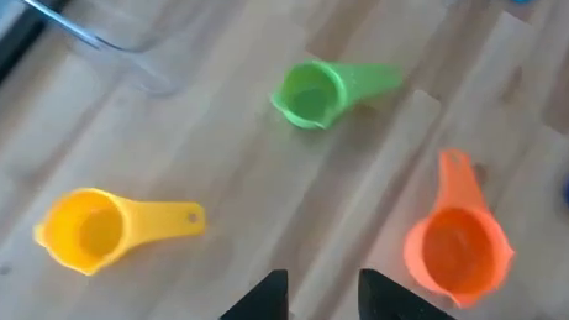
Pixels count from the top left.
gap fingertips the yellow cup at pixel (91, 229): 33.9 cm
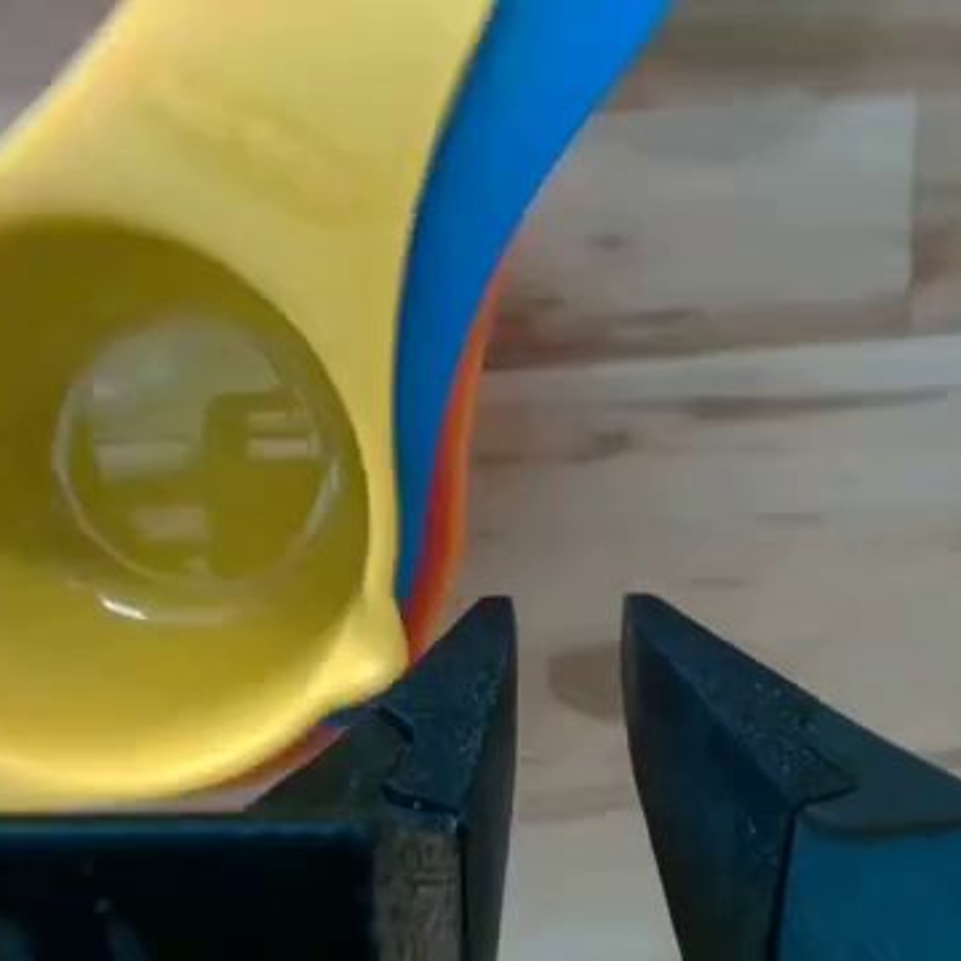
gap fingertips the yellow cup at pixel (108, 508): 8.7 cm
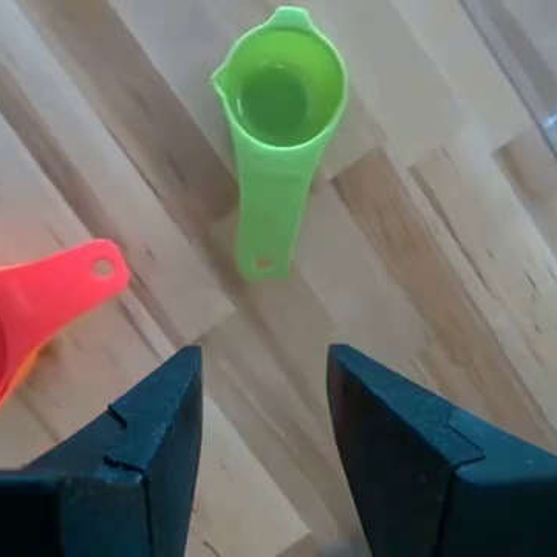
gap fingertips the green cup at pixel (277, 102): 21.2 cm
